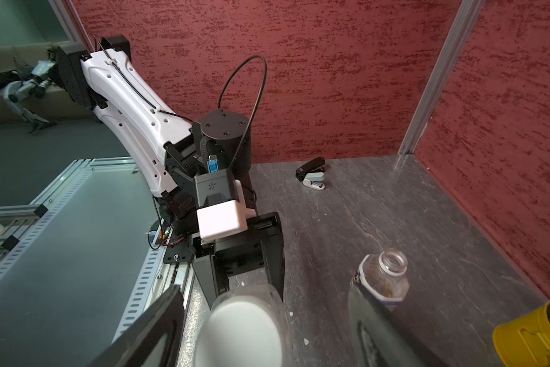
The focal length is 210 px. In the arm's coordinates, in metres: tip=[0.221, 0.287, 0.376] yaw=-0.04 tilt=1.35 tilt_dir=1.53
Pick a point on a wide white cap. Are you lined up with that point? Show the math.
Wide white cap: at (240, 330)
Spot straight below the gripper: (264, 298)
Error right in the picture ≈ -0.011 m
Error up in the picture ≈ -0.011 m
Picture right, in the arm's axes = (cos(yaw), sin(yaw)) = (cos(-0.04), sin(-0.04)) = (0.999, -0.040)
Picture up, in the arm's axes = (-sin(yaw), cos(yaw)) = (0.040, 0.999)
Move = error right * picture right + error up * picture up = -0.011 * (0.999, -0.040) + (-0.011) * (0.040, 0.999) = (-0.011, -0.011) m
Target = tip + move = (0.221, 0.287) + (-0.011, -0.011) = (0.210, 0.276) m
Length of the move = sqrt((-0.011)^2 + (-0.011)^2) = 0.016 m
Lined up (within 0.02 m)? 0.016 < 0.02, so yes
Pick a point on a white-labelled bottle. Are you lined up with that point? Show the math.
White-labelled bottle: at (383, 279)
Spot straight below the gripper: (264, 298)
Error right in the picture ≈ 0.152 m
Error up in the picture ≈ 0.091 m
Picture right, in the arm's axes = (cos(yaw), sin(yaw)) = (cos(-0.04), sin(-0.04)) = (0.999, -0.040)
Picture up, in the arm's axes = (-sin(yaw), cos(yaw)) = (0.040, 0.999)
Move = error right * picture right + error up * picture up = 0.152 * (0.999, -0.040) + 0.091 * (0.040, 0.999) = (0.155, 0.085) m
Target = tip + move = (0.221, 0.287) + (0.155, 0.085) = (0.376, 0.372) m
Length of the move = sqrt(0.155^2 + 0.085^2) = 0.177 m
Lined up (within 0.02 m)? 0.177 >= 0.02, so no
